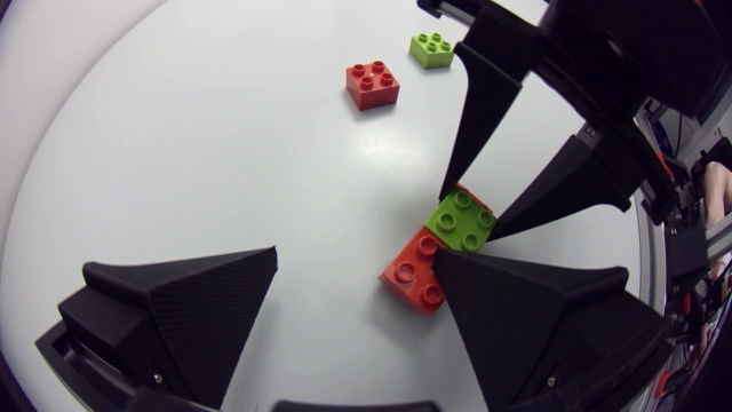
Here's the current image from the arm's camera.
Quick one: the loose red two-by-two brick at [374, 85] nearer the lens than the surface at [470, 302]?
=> no
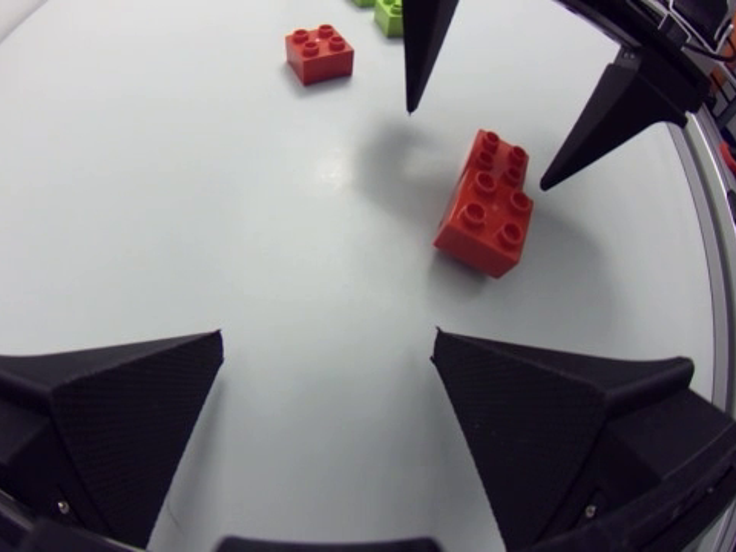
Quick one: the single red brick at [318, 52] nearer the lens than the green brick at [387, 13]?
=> yes
